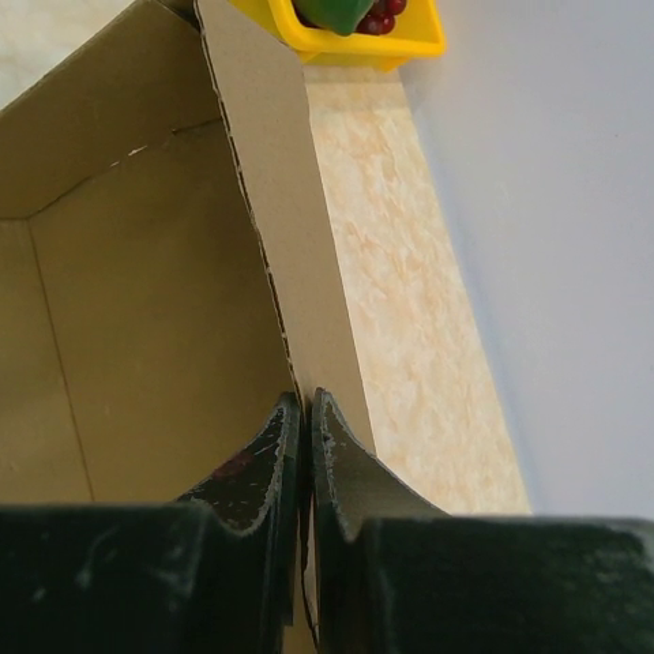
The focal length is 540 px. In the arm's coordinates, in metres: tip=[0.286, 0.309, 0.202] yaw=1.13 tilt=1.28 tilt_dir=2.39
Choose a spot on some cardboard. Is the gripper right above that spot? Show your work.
Cardboard: pixel (113, 282)
Going straight down, the gripper lands at: (47, 437)
Offset right in the picture ~ -0.003 m
Offset up in the picture ~ 0.067 m
Picture right, in the arm's axes = (cos(yaw), sin(yaw)) = (cos(1.13), sin(1.13)) = (0.427, 0.904)
Picture up, in the arm's axes = (-sin(yaw), cos(yaw)) = (-0.904, 0.427)
Move = offset right * picture right + offset up * picture up = -0.003 * (0.427, 0.904) + 0.067 * (-0.904, 0.427) = (-0.062, 0.026) m
New position = tip + move = (0.286, 0.309) + (-0.062, 0.026) = (0.224, 0.335) m
Length of the move = sqrt((-0.062)**2 + 0.026**2) = 0.067 m
Lined up (within 0.02 m)? 0.067 >= 0.02, so no
